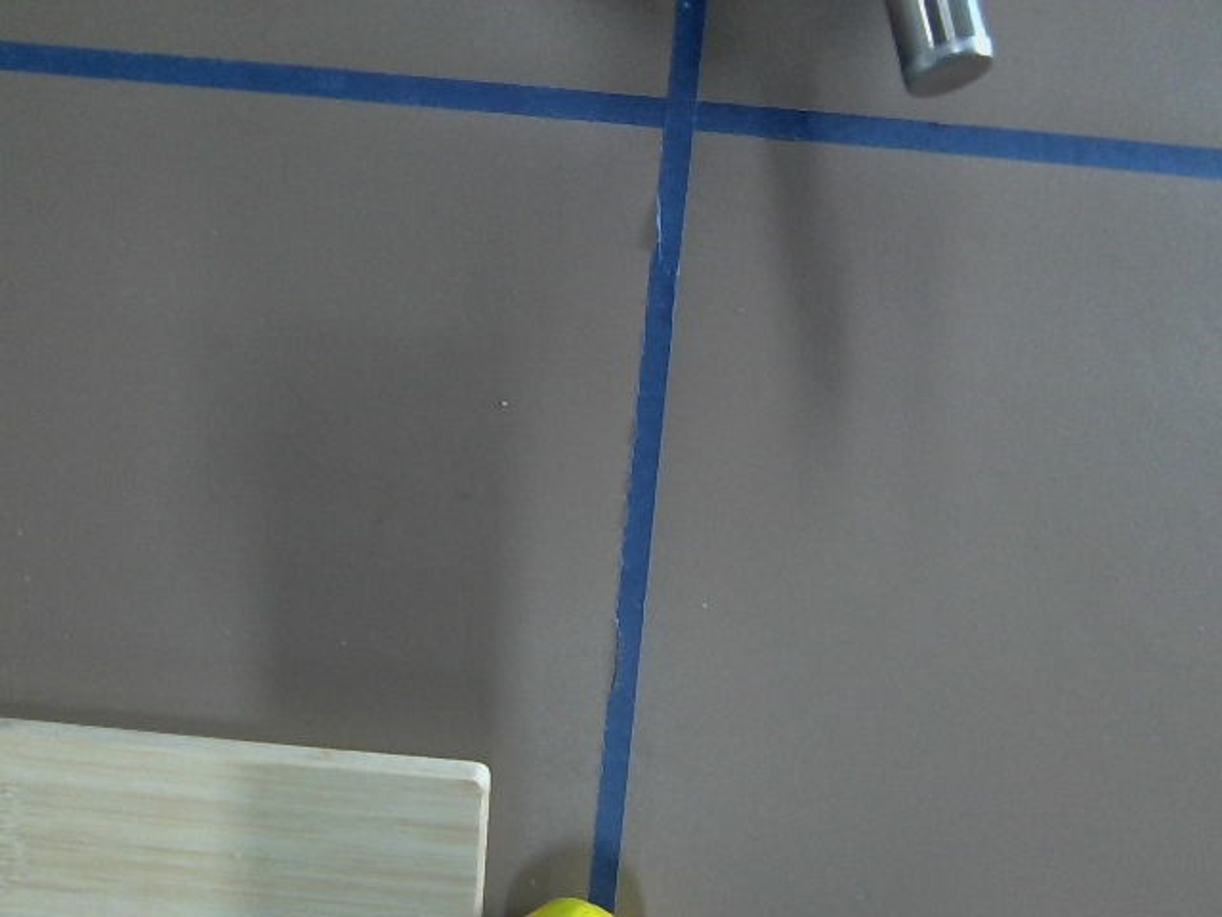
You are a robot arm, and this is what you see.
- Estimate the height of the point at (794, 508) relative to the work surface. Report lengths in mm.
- About 0 mm
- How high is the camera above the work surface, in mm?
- About 316 mm
